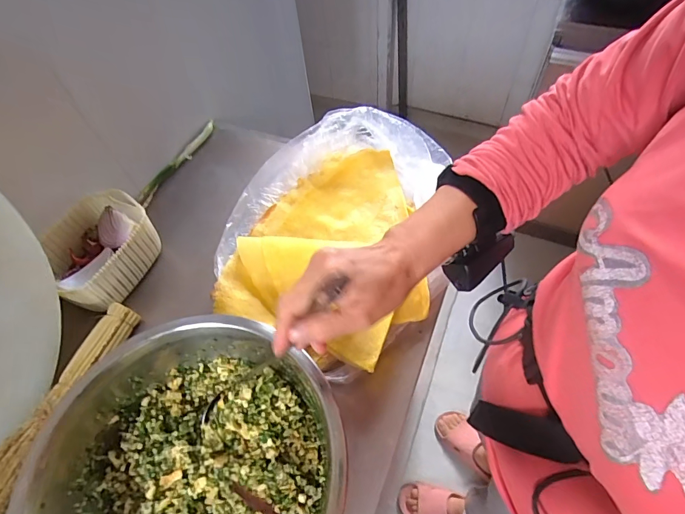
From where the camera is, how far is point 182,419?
42.7 centimetres

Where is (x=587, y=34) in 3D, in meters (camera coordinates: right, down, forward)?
(0.579, -0.526, 0.937)

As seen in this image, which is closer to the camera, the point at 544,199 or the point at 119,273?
the point at 544,199

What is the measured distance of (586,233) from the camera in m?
0.256

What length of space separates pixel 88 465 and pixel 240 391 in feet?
0.526

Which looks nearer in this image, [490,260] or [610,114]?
[610,114]

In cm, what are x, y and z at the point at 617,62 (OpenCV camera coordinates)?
(18.9, -13.4, 27.2)

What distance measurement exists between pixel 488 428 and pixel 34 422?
1.569ft

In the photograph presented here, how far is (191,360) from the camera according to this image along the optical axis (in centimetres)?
44.4

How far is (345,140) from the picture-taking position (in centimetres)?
59.3

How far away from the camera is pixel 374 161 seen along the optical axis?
1.945 feet

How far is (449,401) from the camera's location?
1156mm

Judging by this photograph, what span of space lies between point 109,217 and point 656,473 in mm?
620

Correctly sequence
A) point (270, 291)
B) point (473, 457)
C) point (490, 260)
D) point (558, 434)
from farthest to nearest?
point (473, 457) → point (270, 291) → point (490, 260) → point (558, 434)

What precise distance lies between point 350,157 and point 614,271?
0.415 meters

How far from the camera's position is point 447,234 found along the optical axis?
1.069 feet

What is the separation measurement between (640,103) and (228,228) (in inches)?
17.73

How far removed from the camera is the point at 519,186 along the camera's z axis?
32.3 centimetres

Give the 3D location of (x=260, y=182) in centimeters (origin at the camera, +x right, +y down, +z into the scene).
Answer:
(-11.8, -10.8, 57.5)

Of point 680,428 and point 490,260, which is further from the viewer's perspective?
point 490,260

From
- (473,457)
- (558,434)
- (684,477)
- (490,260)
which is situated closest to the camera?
(684,477)

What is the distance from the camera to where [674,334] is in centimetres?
19.0

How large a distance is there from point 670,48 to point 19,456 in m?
0.645
